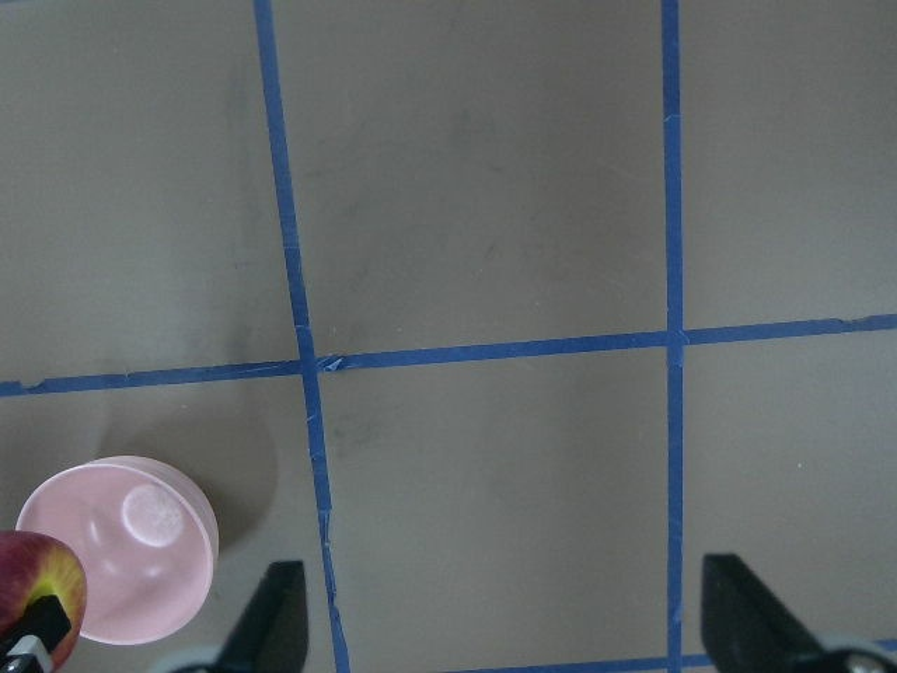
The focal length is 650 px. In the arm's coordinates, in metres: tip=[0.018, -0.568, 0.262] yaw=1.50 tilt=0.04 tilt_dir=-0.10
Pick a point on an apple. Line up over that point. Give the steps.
Apple: at (38, 567)
Going straight down, the gripper lands at: (473, 372)
Offset right in the image ~ -0.215 m
Offset up in the image ~ -0.068 m
Image right, in the arm's axes = (cos(yaw), sin(yaw)) = (cos(1.50), sin(1.50)) = (0.071, 0.997)
Image up, in the arm's axes = (-sin(yaw), cos(yaw)) = (-0.997, 0.071)
Move = offset right * image right + offset up * image up = -0.215 * (0.071, 0.997) + (-0.068) * (-0.997, 0.071) = (0.053, -0.219) m
New position = tip + move = (0.018, -0.568) + (0.053, -0.219) = (0.071, -0.787) m
Length of the move = sqrt(0.053**2 + (-0.219)**2) = 0.225 m
Lined up already (within 0.02 m)? 0.225 >= 0.02, so no
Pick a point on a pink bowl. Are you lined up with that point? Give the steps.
Pink bowl: at (135, 519)
Going straight down, the gripper lands at: (473, 372)
Offset right in the image ~ -0.232 m
Offset up in the image ~ -0.098 m
Image right, in the arm's axes = (cos(yaw), sin(yaw)) = (cos(1.50), sin(1.50)) = (0.071, 0.997)
Image up, in the arm's axes = (-sin(yaw), cos(yaw)) = (-0.997, 0.071)
Move = offset right * image right + offset up * image up = -0.232 * (0.071, 0.997) + (-0.098) * (-0.997, 0.071) = (0.081, -0.238) m
New position = tip + move = (0.018, -0.568) + (0.081, -0.238) = (0.099, -0.806) m
Length of the move = sqrt(0.081**2 + (-0.238)**2) = 0.251 m
Lined up (within 0.02 m)? 0.251 >= 0.02, so no
